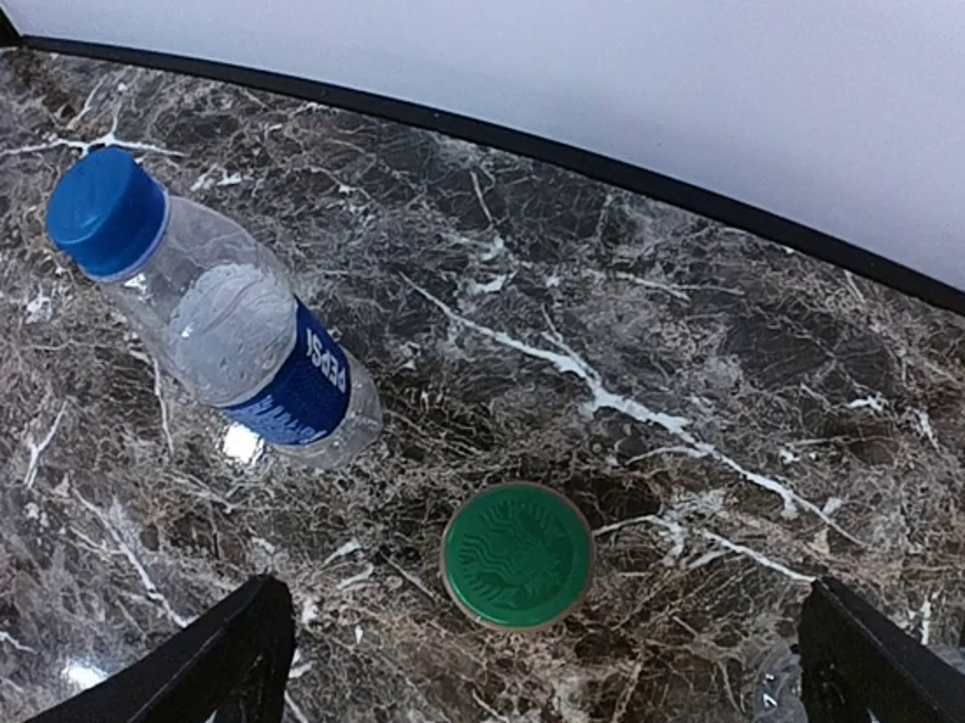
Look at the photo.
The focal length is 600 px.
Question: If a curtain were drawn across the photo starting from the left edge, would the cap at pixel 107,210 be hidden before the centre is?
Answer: yes

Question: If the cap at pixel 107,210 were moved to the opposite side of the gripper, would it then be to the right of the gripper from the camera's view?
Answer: yes

